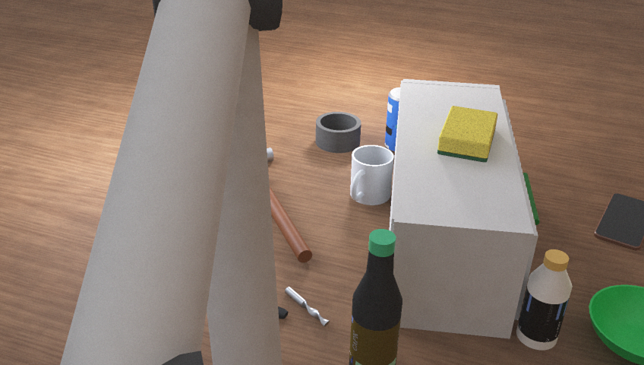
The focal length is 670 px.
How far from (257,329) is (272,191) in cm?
64.1

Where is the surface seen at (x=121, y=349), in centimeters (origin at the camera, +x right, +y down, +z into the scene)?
(-8.9, 7.4, 29.8)

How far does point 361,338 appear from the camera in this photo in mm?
807

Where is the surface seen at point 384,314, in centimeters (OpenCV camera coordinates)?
(7.3, 15.3, 77.9)

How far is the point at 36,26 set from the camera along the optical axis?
197.9cm

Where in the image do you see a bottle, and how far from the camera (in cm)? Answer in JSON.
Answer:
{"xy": [545, 302], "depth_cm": 88.0}

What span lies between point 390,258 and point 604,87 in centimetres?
116.3

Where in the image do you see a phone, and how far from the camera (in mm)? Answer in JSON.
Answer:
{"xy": [622, 222], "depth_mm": 1171}

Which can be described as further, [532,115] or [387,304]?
[532,115]

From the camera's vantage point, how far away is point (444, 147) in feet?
3.282

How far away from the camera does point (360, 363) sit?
82.8cm

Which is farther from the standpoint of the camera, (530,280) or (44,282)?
(44,282)

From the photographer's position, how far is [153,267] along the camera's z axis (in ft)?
1.060

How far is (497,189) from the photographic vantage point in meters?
0.931

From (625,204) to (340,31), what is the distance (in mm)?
1038

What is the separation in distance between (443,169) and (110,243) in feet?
2.297

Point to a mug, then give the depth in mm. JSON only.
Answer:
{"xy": [371, 177], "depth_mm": 1186}

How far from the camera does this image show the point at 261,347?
1.925 feet

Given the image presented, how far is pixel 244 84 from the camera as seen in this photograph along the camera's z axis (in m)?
0.508

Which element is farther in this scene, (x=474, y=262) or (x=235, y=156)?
(x=474, y=262)
